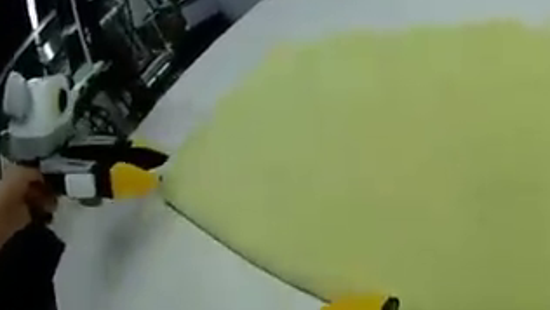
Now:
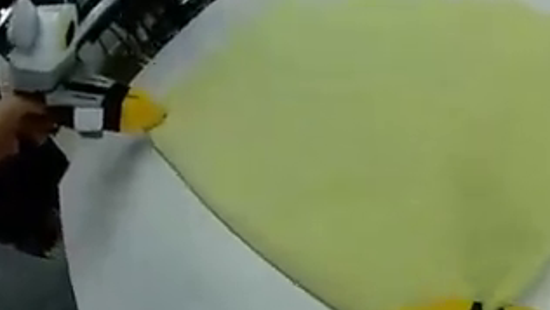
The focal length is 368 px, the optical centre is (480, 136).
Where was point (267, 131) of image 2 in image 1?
[198, 238]
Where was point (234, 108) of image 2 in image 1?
[176, 212]
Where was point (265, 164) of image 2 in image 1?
[197, 271]
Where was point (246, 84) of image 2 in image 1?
[185, 186]
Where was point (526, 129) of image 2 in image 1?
[397, 234]
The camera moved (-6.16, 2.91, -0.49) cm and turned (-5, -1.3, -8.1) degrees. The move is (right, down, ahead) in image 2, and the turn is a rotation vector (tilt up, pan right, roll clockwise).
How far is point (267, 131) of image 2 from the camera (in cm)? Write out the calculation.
Same point in image 1: (198, 238)
Lens distortion: too large to triangulate
Estimated depth ≈ 20.7 cm
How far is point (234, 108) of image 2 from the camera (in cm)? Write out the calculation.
Same point in image 1: (176, 212)
Lens distortion: too large to triangulate
Estimated depth ≈ 23.4 cm
